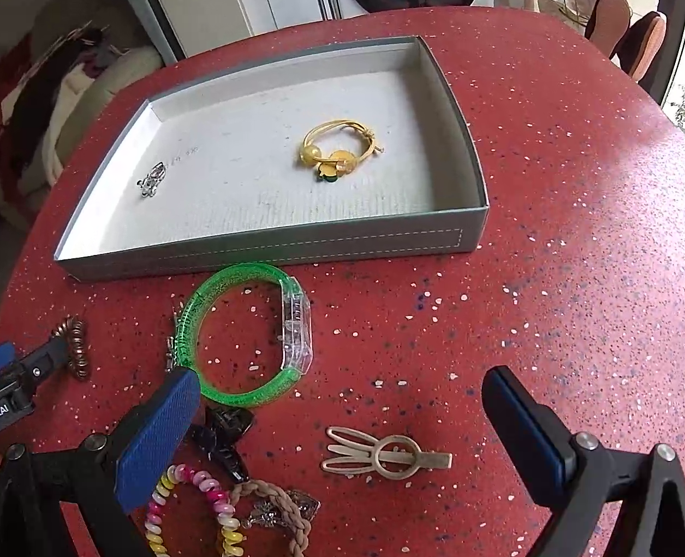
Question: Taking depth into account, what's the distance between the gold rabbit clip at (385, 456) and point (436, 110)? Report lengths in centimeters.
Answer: Approximately 22.3 cm.

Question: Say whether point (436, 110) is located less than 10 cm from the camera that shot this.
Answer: no

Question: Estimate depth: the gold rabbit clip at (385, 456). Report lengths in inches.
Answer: 5.0 in or so.

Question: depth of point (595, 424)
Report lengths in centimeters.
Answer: Looks like 11.4 cm.

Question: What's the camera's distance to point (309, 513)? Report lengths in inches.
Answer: It's roughly 4.5 in from the lens.

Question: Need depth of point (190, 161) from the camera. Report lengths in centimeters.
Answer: 24.8 cm.

